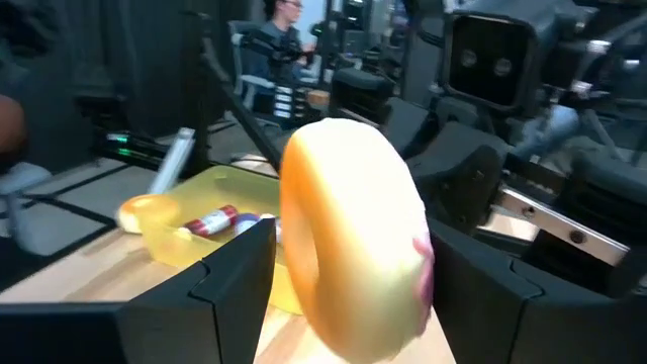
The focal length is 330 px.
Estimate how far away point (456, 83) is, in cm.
18.1
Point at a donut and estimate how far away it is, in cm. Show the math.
Position in the image: (160, 203)
Opposite edges: (117, 223), (174, 199)
Size in the image = √((174 − 117)² + (223 − 199)²) = 62 px
Actual size ≈ 9.0 cm
Depth = focal length × actual size / size in the image = 330 × 9.0 / 62 = 47.9 cm
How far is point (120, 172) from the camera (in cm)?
244.8
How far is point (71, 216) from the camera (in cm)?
189.4
